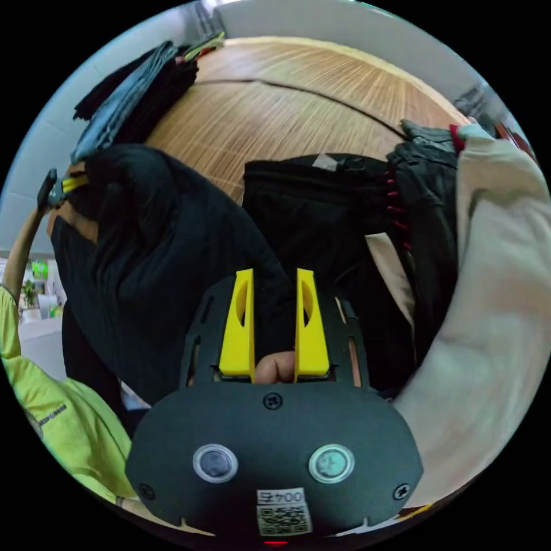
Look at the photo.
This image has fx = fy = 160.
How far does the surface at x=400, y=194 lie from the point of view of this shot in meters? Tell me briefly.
About 0.134 m.
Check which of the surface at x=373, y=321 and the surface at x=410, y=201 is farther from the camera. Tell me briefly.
The surface at x=373, y=321 is further away.
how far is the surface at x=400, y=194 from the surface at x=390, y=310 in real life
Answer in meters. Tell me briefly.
They're about 0.138 m apart.
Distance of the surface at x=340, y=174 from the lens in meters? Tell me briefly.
Its depth is about 0.164 m.
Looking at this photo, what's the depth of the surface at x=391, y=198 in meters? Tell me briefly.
The surface at x=391, y=198 sits about 0.147 m away.
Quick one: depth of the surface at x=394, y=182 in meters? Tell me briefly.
Looks like 0.141 m.
